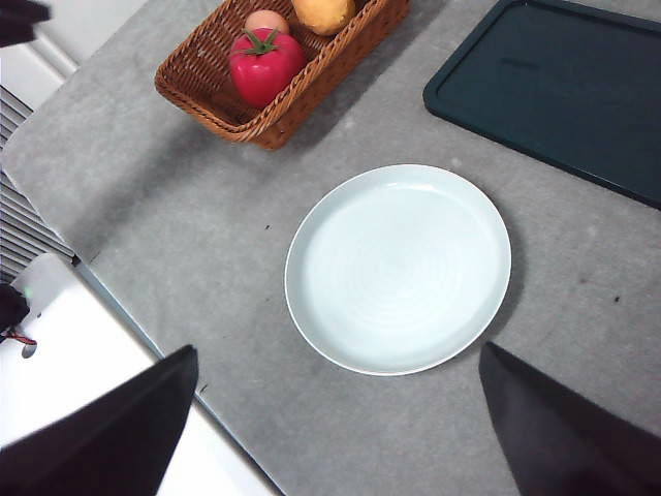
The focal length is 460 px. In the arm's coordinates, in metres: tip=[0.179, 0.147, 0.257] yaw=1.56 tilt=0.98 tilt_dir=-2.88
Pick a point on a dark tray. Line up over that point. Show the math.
Dark tray: pixel (563, 89)
Spot straight below the gripper: (465, 467)
Error right in the image ~ 0.125 m
Error up in the image ~ 0.295 m
Image right, in the arm's axes = (cos(yaw), sin(yaw)) = (cos(1.56), sin(1.56)) = (0.011, 1.000)
Image up, in the arm's axes = (-sin(yaw), cos(yaw)) = (-1.000, 0.011)
Move = error right * image right + error up * image up = 0.125 * (0.011, 1.000) + 0.295 * (-1.000, 0.011) = (-0.294, 0.128) m
Goal = tip + move = (0.179, 0.147) + (-0.294, 0.128) = (-0.115, 0.275) m
Distance to move = sqrt((-0.294)**2 + 0.128**2) = 0.321 m
Lined up to begin with (within 0.02 m)? 0.321 >= 0.02, so no
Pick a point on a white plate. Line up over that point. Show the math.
White plate: pixel (398, 269)
Spot straight below the gripper: (465, 467)
Error right in the image ~ -0.034 m
Error up in the image ~ 0.149 m
Image right, in the arm's axes = (cos(yaw), sin(yaw)) = (cos(1.56), sin(1.56)) = (0.011, 1.000)
Image up, in the arm's axes = (-sin(yaw), cos(yaw)) = (-1.000, 0.011)
Move = error right * image right + error up * image up = -0.034 * (0.011, 1.000) + 0.149 * (-1.000, 0.011) = (-0.149, -0.032) m
Goal = tip + move = (0.179, 0.147) + (-0.149, -0.032) = (0.030, 0.115) m
Distance to move = sqrt((-0.149)**2 + (-0.032)**2) = 0.152 m
Lined up to begin with (within 0.02 m)? 0.152 >= 0.02, so no
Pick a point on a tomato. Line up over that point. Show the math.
Tomato: pixel (264, 64)
Spot straight below the gripper: (465, 467)
Error right in the image ~ -0.137 m
Error up in the image ~ 0.358 m
Image right, in the arm's axes = (cos(yaw), sin(yaw)) = (cos(1.56), sin(1.56)) = (0.011, 1.000)
Image up, in the arm's axes = (-sin(yaw), cos(yaw)) = (-1.000, 0.011)
Move = error right * image right + error up * image up = -0.137 * (0.011, 1.000) + 0.358 * (-1.000, 0.011) = (-0.360, -0.133) m
Goal = tip + move = (0.179, 0.147) + (-0.360, -0.133) = (-0.181, 0.014) m
Distance to move = sqrt((-0.360)**2 + (-0.133)**2) = 0.384 m
Lined up to begin with (within 0.02 m)? 0.384 >= 0.02, so no
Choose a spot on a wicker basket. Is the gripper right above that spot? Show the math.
Wicker basket: pixel (310, 78)
Spot straight below the gripper: (465, 467)
Error right in the image ~ -0.091 m
Error up in the image ~ 0.329 m
Image right, in the arm's axes = (cos(yaw), sin(yaw)) = (cos(1.56), sin(1.56)) = (0.011, 1.000)
Image up, in the arm's axes = (-sin(yaw), cos(yaw)) = (-1.000, 0.011)
Move = error right * image right + error up * image up = -0.091 * (0.011, 1.000) + 0.329 * (-1.000, 0.011) = (-0.330, -0.087) m
Goal = tip + move = (0.179, 0.147) + (-0.330, -0.087) = (-0.151, 0.060) m
Distance to move = sqrt((-0.330)**2 + (-0.087)**2) = 0.341 m
Lined up (within 0.02 m)? 0.341 >= 0.02, so no
